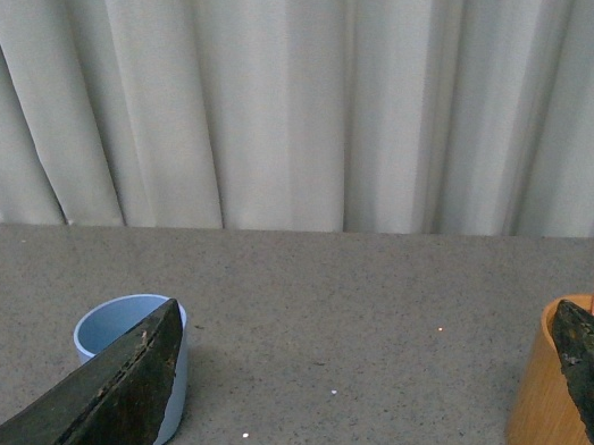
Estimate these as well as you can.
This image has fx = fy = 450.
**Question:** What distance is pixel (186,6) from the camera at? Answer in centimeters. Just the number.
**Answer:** 50.0

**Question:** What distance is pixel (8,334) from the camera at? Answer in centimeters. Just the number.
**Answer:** 49.1

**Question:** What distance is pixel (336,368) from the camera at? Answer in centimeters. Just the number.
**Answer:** 43.4

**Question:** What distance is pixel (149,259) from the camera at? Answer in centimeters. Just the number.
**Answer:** 59.2

